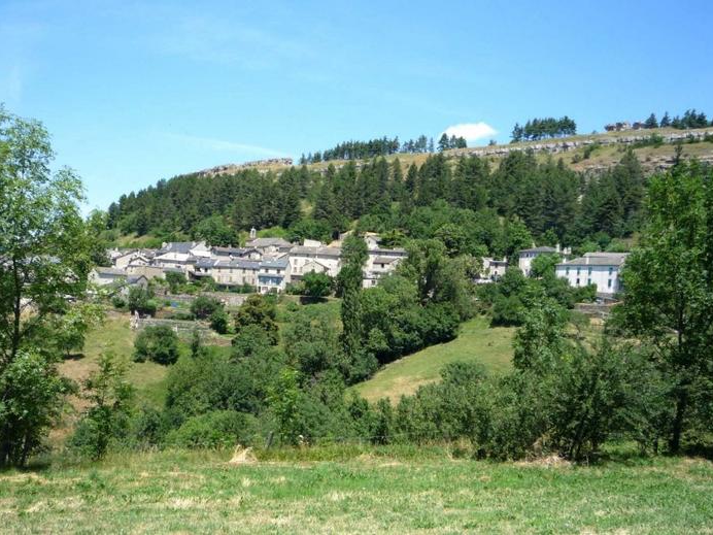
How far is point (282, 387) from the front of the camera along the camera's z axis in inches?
856

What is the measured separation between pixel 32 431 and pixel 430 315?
48946 mm

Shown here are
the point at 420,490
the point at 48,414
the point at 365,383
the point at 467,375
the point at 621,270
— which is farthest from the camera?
the point at 365,383

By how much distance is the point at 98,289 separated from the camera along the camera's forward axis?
14.7m

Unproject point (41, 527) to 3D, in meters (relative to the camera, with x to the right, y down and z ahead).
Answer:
(-4.63, 3.82, 9.29)

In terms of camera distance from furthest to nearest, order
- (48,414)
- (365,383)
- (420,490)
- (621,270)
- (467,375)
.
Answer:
(365,383)
(467,375)
(621,270)
(48,414)
(420,490)

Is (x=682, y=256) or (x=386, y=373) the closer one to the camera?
(x=682, y=256)

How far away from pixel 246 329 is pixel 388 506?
51.1 meters

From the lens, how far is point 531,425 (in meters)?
14.8

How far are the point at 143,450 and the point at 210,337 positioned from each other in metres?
47.0

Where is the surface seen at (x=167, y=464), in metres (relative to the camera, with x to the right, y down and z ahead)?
(-4.38, 4.56, 14.70)

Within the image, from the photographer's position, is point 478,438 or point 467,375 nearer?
point 478,438

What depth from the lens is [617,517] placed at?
31.8 feet

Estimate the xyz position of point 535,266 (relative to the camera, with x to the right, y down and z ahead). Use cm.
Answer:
(2127, -11, 7637)

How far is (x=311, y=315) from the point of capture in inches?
2460

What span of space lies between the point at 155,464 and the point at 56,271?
4933 mm

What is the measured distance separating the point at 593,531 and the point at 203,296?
66111 mm

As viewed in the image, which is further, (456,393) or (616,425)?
(456,393)

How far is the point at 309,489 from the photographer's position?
1215cm

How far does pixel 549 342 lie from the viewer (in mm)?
24633

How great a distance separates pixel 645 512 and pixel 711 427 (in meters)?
6.91

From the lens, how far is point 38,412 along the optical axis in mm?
14036

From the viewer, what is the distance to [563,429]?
48.3 ft
